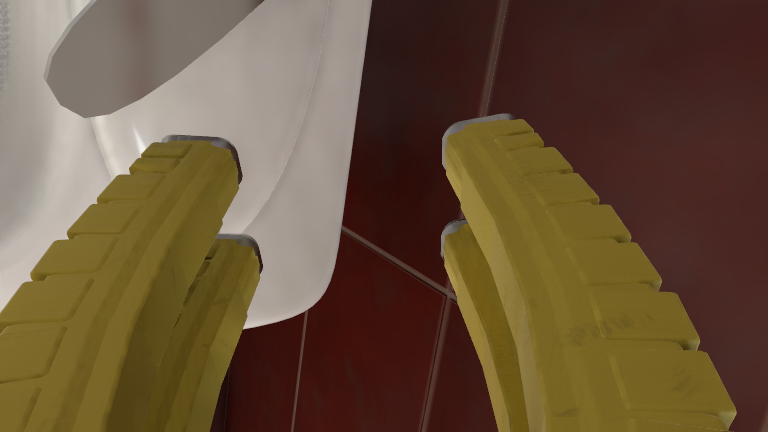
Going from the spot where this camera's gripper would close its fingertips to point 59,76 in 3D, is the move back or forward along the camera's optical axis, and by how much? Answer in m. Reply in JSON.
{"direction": "back", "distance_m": 0.033}

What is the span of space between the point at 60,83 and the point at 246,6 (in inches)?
1.87

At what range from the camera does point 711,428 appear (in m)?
0.065

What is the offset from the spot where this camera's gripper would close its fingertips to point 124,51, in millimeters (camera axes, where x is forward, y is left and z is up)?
(-25, 47, 34)

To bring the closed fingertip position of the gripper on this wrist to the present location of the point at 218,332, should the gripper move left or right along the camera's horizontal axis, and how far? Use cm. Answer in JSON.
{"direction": "left", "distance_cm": 2.8}

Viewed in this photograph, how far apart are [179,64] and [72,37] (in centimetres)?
2.3

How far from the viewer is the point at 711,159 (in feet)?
0.809

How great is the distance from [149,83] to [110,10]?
0.016 metres

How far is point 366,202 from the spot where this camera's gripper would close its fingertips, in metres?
0.331

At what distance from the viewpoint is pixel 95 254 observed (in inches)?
3.86

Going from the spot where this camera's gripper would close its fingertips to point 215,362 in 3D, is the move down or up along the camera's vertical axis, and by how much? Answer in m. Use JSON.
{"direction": "down", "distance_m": 0.034}

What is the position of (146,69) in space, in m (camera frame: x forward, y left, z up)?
(0.125, 0.053, 0.033)

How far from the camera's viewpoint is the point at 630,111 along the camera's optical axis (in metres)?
0.277

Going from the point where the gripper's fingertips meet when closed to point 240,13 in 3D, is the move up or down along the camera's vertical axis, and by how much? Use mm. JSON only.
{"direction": "up", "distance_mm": 49}

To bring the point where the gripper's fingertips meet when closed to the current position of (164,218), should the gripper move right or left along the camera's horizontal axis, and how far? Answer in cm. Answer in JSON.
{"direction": "left", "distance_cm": 3.3}

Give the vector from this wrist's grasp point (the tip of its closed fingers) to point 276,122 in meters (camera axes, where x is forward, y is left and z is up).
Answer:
(0.141, 0.046, 0.047)

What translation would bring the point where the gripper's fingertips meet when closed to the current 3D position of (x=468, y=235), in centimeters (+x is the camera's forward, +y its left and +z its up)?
(0.1, -3.2, -0.7)

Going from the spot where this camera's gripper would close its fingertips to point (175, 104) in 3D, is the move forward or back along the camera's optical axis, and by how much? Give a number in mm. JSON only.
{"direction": "forward", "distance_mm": 111}

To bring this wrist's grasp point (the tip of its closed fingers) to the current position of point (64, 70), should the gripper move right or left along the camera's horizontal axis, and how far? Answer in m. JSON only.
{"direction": "left", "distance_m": 0.056}

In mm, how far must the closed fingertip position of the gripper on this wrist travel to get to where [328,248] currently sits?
190
